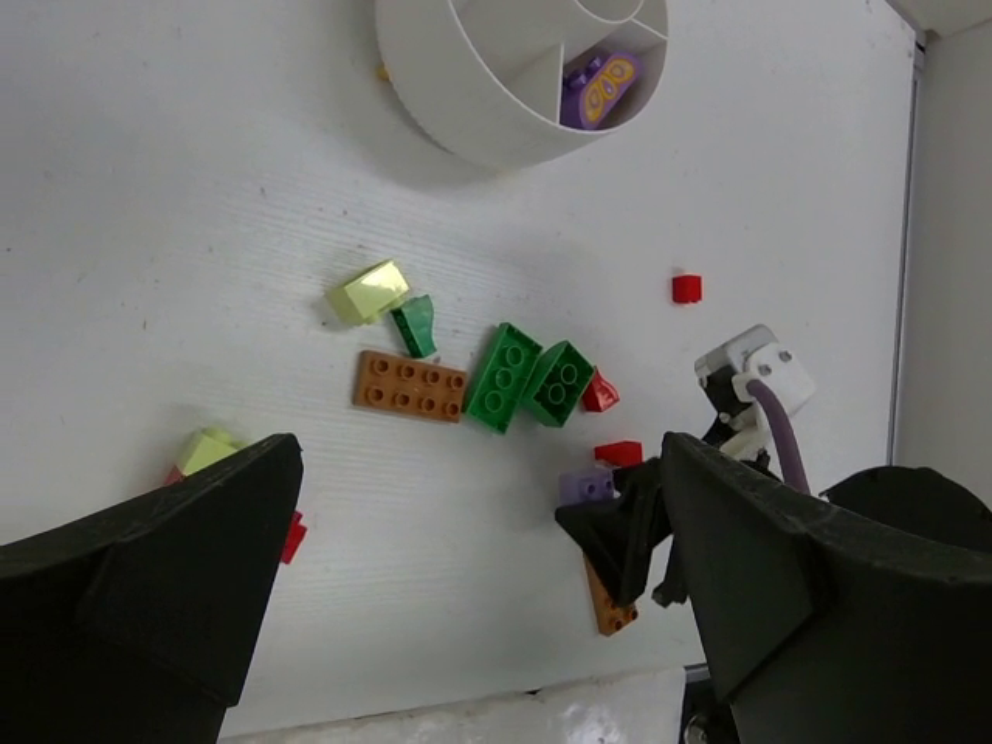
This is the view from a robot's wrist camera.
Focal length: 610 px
Suppose the fingers open to 0.054 m. Is the orange-brown plate located at column 411, row 386 too wide to slip between them? Yes or no? -> no
In the wrist camera's frame, what's the left/right, up/down and forward/back translation from the orange-brown plate located at column 411, row 386 to the dark green slope located at column 414, row 326? Report lengths in metres. -> right 0.003 m; up 0.034 m; back 0.006 m
